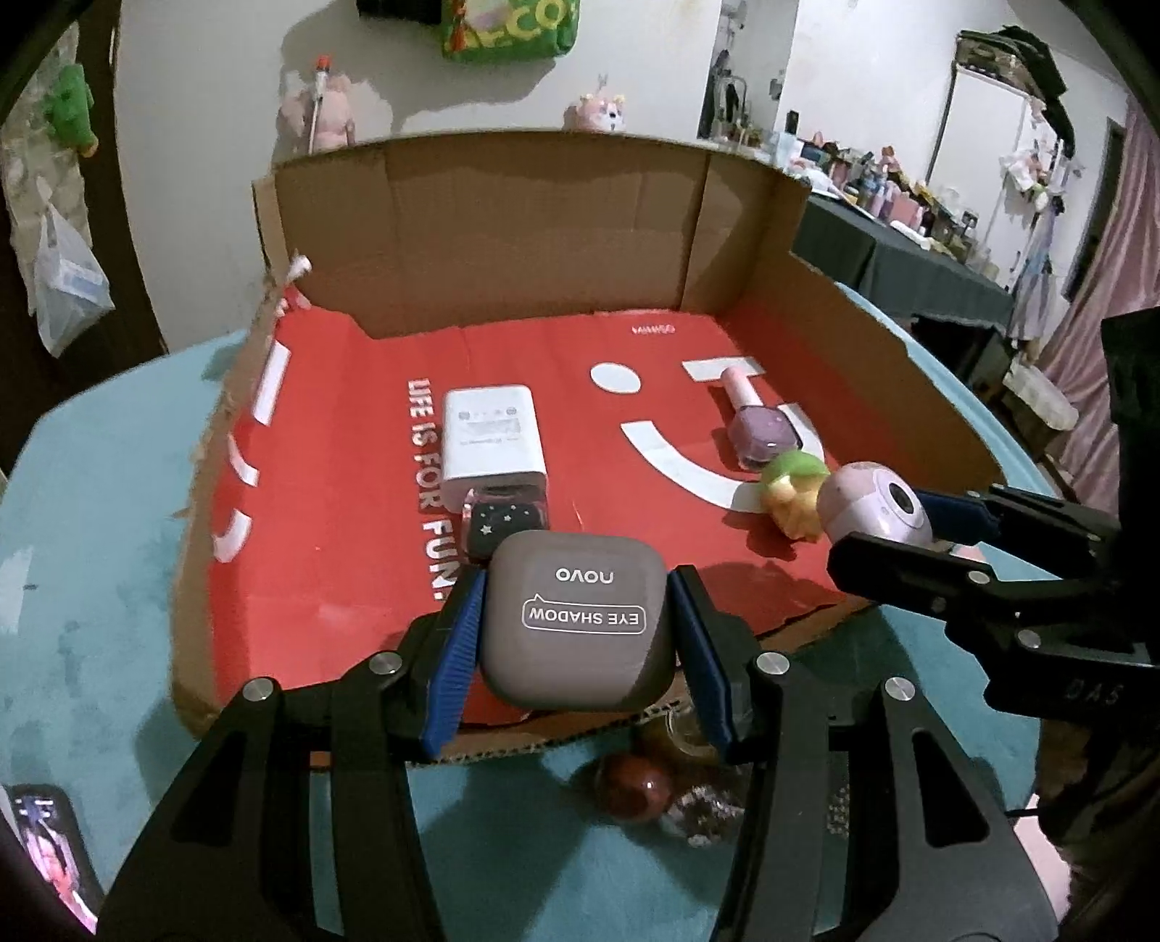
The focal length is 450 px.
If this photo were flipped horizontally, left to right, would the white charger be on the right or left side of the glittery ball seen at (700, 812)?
Right
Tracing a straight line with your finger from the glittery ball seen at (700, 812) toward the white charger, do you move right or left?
Left
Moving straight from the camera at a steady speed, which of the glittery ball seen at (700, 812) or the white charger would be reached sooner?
The glittery ball
